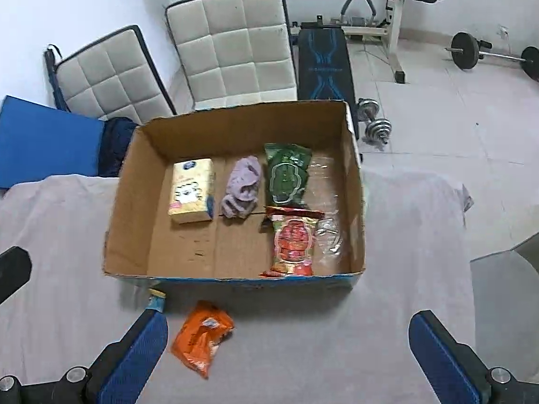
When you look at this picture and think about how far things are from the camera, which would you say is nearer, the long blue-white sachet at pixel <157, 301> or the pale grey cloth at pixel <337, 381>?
The pale grey cloth is closer.
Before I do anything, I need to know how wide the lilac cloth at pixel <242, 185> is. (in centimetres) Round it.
About 5 cm across.
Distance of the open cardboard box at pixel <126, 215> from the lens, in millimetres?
It's roughly 380 mm from the lens.
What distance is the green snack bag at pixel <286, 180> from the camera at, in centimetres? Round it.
Maybe 41 cm.
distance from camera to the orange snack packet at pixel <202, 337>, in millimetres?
Roughly 361 mm.
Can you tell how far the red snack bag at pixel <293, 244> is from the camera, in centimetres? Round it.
It's 38 cm away.
